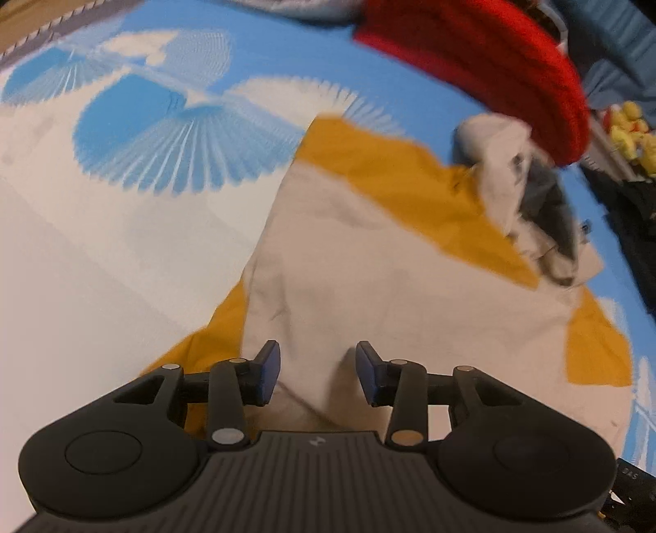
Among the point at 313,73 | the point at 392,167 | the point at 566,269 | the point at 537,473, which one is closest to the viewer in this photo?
the point at 537,473

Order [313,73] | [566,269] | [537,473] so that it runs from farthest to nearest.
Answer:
[313,73]
[566,269]
[537,473]

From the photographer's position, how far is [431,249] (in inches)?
9.44

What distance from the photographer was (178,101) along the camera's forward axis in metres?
0.274

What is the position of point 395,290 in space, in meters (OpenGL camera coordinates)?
(0.053, -0.013, -0.218)

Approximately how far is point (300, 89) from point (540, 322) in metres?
0.394

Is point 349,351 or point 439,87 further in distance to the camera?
point 439,87

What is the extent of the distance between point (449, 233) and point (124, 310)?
266 millimetres

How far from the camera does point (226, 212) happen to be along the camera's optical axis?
9.09 inches

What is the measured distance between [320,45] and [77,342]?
554 millimetres

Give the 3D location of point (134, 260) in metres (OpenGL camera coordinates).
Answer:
(-0.136, 0.009, -0.191)

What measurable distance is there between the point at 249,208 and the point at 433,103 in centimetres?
40.2

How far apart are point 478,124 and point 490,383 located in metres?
0.422

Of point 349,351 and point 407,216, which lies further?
point 407,216

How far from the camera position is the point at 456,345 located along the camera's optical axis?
0.728 ft

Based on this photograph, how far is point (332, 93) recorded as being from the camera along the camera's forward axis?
357 millimetres

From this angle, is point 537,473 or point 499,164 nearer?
point 537,473

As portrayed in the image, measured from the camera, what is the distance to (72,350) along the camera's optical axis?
14.8 centimetres

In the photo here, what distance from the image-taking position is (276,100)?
316 millimetres

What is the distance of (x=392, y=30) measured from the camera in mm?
451

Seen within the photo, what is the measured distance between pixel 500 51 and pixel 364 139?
41.9cm

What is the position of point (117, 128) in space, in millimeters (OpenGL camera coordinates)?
(-211, 148, -234)

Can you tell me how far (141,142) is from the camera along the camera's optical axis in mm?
236
